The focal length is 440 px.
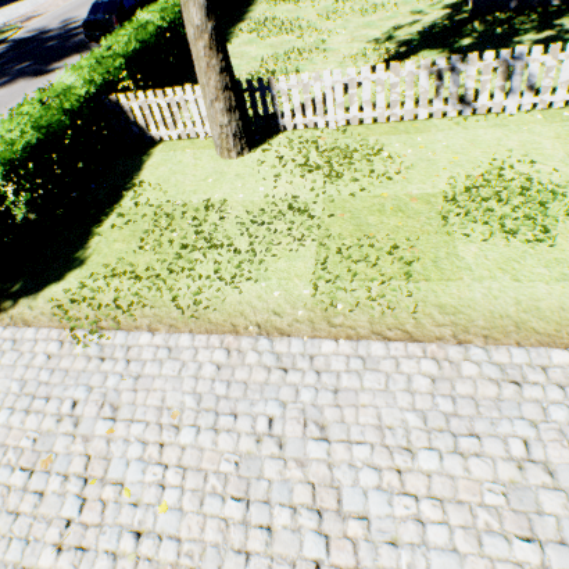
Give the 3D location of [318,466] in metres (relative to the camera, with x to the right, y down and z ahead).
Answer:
(0.32, 1.78, 4.75)

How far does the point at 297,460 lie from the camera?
4.82 meters

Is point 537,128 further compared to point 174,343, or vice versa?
point 537,128

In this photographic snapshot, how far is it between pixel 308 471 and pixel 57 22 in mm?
27578

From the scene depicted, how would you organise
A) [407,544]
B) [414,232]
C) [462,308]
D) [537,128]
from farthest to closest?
1. [537,128]
2. [414,232]
3. [462,308]
4. [407,544]

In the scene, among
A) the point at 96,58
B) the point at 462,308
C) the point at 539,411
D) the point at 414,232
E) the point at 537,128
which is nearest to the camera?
the point at 539,411

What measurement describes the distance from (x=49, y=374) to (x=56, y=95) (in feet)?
21.0

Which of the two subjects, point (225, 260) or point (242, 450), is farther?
point (225, 260)

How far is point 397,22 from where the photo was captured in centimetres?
1345

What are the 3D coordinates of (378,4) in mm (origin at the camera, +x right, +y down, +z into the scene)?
(3410, -10187, 15127)

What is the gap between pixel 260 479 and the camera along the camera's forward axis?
15.6ft

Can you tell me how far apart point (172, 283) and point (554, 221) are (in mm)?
5607

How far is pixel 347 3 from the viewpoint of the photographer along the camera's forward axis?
15.9 m

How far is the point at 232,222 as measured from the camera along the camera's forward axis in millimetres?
7657

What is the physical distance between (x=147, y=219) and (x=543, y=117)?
25.5ft

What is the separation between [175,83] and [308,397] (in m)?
11.0

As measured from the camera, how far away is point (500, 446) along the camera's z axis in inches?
183

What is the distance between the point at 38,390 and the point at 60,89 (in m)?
6.63

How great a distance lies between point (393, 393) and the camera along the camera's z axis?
5.15 meters

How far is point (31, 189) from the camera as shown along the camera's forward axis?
792 cm

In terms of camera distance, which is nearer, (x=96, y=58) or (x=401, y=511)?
(x=401, y=511)

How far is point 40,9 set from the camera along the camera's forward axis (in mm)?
26597

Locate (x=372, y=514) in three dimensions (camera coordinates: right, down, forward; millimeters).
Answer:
(780, 2041, 4416)
